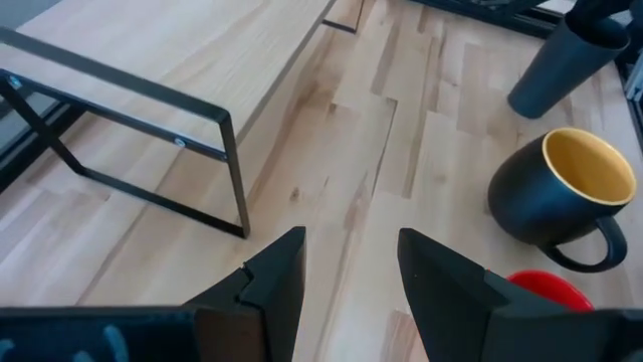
My fingers vs the dark mug @ (x=564, y=184): how far apart, left to right? Reply in plain English. Answer: 0.200 meters right to line up with the dark mug @ (x=564, y=184).
In the gripper frame, what's the up/down move from the current aim to the red mug @ (x=546, y=285)? Reply in plain English. Answer: 0.109 meters down relative to the gripper axis.
From the jaws, how far left or right is the red mug @ (x=546, y=285)? Reply in plain English. Answer: Maybe 0.167 meters right.
What depth does the camera see the dark mug @ (x=564, y=184) at? Reply in plain English. Answer: 0.283 meters from the camera.
